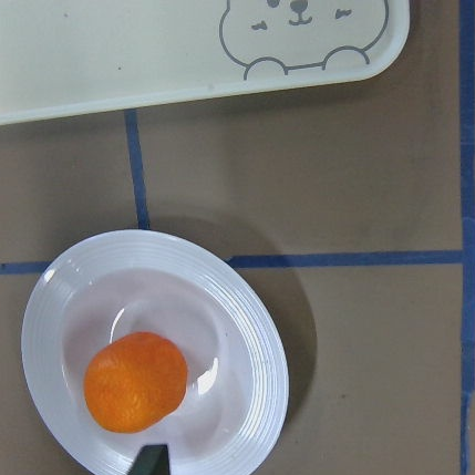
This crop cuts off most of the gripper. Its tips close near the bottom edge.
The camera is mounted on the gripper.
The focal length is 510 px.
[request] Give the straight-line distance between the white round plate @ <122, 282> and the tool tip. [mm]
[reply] 281 mm.
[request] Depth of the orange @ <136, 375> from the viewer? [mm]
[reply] 361 mm.
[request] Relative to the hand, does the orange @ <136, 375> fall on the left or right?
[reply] Left.
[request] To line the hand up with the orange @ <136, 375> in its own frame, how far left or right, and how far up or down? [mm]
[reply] 118 mm left and 38 mm down.
